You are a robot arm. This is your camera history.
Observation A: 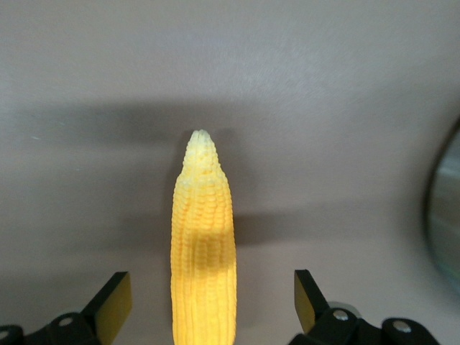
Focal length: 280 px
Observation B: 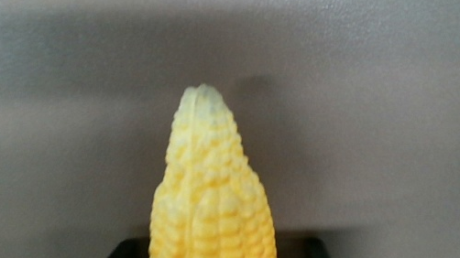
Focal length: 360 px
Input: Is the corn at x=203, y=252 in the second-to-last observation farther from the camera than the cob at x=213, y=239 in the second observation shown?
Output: Yes
